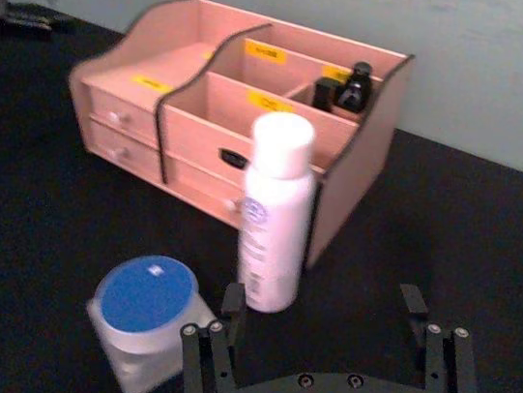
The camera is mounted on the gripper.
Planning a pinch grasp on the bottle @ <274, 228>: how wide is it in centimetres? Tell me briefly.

The bottle @ <274, 228>: about 4.4cm.

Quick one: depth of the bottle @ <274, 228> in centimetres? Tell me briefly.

Roughly 23.1cm from the viewpoint.

